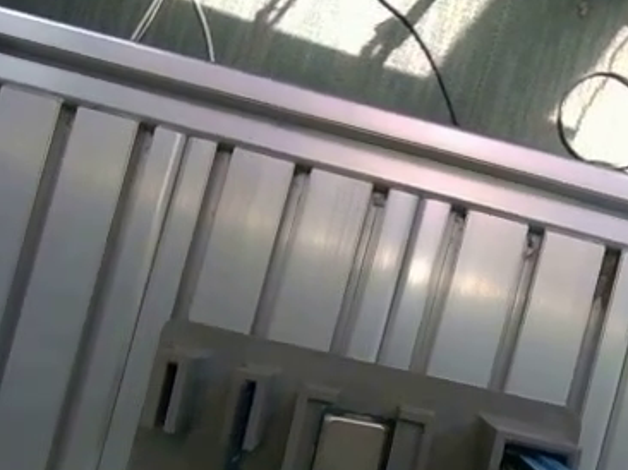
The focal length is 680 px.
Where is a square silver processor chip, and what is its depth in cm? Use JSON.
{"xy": [349, 460], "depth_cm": 31.7}
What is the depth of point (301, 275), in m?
0.34
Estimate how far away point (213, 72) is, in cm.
33.7
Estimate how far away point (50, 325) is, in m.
0.33
